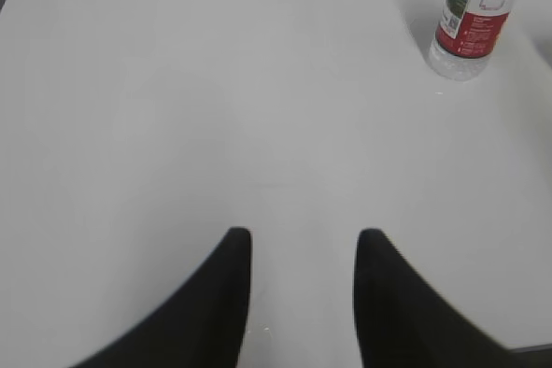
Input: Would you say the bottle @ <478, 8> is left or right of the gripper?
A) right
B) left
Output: A
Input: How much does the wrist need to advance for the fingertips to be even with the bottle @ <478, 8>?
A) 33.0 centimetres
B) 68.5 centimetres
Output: A
